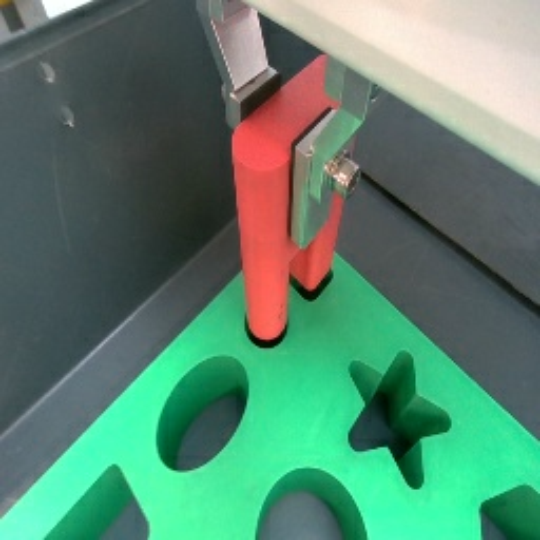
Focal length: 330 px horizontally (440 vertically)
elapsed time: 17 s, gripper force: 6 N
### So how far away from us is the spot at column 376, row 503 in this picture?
It's roughly 157 millimeters from the lens.

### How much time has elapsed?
17 seconds have elapsed.

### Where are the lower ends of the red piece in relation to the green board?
They are in or right over holes in the green board.

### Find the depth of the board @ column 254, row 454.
I'd say 168 millimeters.

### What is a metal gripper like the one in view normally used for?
Grasping and moving objects

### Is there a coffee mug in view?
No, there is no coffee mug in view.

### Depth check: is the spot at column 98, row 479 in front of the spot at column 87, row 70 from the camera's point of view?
yes

